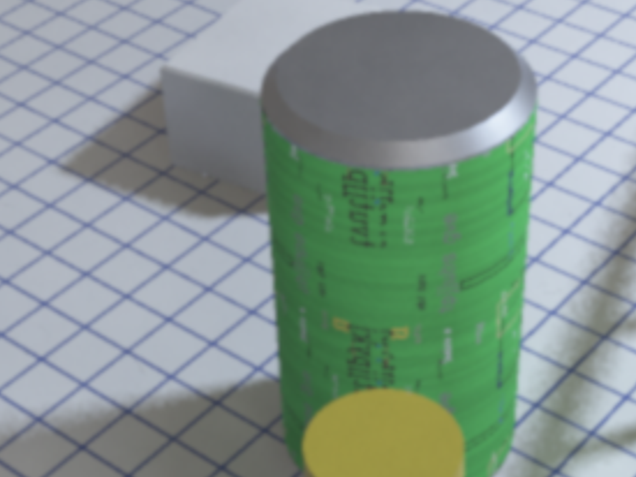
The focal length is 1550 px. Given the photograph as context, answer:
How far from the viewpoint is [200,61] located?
530 millimetres

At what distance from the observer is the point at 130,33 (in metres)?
0.629

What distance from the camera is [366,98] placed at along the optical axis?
14.28 inches

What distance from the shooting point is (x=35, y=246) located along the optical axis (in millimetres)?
522

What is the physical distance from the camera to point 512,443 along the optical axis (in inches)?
17.19

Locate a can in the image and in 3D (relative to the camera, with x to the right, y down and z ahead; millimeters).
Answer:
(401, 221), at (19, -4, 357)

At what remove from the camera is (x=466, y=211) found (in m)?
0.360

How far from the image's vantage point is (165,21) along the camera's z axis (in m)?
0.635

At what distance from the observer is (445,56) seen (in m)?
0.376
